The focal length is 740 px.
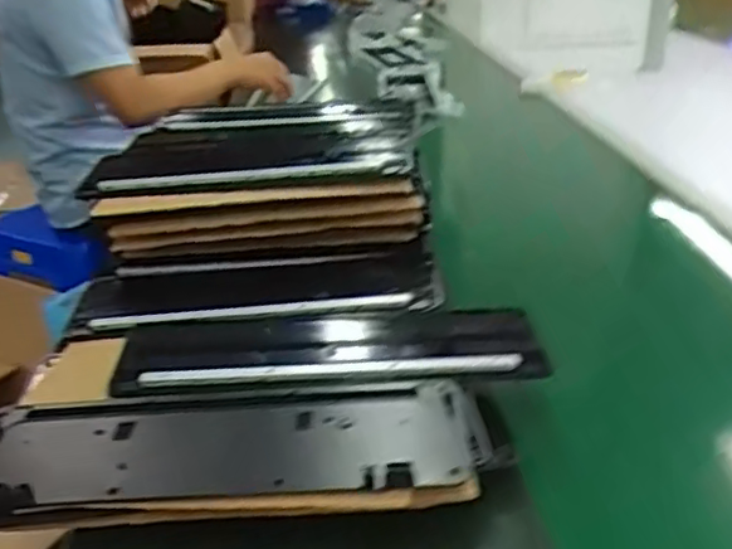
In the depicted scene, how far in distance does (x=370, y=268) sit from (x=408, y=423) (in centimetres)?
26.4

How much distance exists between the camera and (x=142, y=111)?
4.444ft

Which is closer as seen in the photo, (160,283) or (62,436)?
(62,436)

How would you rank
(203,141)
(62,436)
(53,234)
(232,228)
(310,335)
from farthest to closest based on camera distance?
(53,234) → (203,141) → (232,228) → (310,335) → (62,436)

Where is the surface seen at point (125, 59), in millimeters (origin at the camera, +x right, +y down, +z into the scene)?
(-424, -377, 1300)

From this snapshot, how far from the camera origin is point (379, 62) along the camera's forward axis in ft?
6.851

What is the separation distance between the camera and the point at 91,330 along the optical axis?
69.6 cm

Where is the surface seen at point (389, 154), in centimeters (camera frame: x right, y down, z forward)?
(2.6, -13.3, 81.9)

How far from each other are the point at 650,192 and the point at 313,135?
6.286ft

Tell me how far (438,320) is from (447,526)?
0.197 m

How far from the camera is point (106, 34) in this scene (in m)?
1.215

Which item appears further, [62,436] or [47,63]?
[47,63]

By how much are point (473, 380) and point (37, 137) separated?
113.0cm

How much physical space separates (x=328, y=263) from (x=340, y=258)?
0.018m

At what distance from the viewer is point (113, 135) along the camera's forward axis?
1407 millimetres

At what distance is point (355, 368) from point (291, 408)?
0.070 m

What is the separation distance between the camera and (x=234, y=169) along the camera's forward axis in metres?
0.755

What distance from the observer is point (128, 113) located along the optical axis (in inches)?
53.71

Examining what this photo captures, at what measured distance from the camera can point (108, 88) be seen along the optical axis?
1.291 m

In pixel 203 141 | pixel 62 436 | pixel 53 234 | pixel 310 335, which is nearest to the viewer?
pixel 62 436

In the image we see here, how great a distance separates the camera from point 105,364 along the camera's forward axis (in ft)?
2.258

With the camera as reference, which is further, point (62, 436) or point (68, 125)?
point (68, 125)

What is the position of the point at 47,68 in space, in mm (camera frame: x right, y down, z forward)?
(-578, -373, 1340)
